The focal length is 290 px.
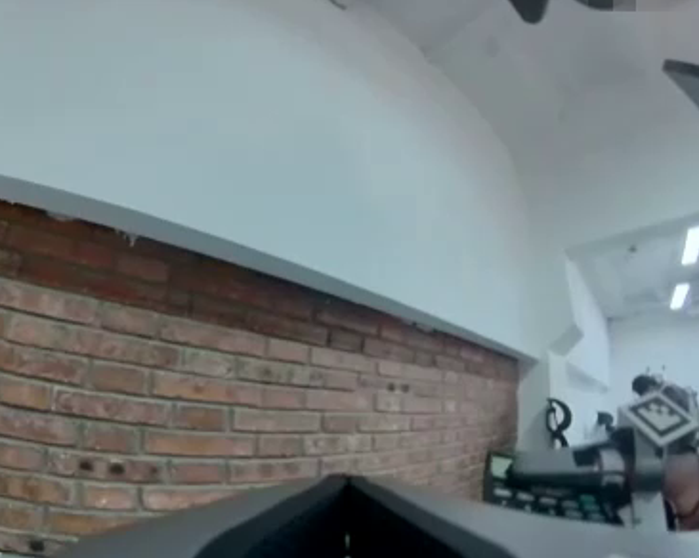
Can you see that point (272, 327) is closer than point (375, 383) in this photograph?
Yes

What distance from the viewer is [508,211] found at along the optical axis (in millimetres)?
1654

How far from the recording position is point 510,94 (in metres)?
1.762

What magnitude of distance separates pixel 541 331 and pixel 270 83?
5.787 ft

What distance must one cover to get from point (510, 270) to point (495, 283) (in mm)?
260

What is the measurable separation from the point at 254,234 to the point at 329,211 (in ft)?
0.685

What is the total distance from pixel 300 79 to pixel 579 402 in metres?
3.778

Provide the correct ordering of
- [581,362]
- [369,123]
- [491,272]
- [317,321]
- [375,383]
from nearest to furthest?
[317,321] → [375,383] → [369,123] → [491,272] → [581,362]

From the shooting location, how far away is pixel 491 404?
49.56 inches

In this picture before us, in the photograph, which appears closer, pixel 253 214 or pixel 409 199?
pixel 253 214

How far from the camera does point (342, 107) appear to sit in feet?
2.829

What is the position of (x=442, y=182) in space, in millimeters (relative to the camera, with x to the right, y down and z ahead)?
(362, -389, 1134)

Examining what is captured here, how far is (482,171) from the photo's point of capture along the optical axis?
5.000 feet

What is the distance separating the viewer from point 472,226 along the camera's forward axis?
3.985 feet

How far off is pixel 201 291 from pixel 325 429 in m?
0.453

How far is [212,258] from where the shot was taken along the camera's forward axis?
62.8cm

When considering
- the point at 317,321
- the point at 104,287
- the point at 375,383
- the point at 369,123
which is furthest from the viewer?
the point at 369,123

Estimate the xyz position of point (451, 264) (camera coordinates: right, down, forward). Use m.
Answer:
(0.357, -0.057, 1.005)

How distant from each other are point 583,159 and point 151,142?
239.3cm

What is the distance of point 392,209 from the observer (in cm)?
86.5

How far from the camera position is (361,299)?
766 millimetres

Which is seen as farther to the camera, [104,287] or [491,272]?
[491,272]

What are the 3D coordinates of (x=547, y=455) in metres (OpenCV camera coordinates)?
(0.189, 0.156, 0.208)
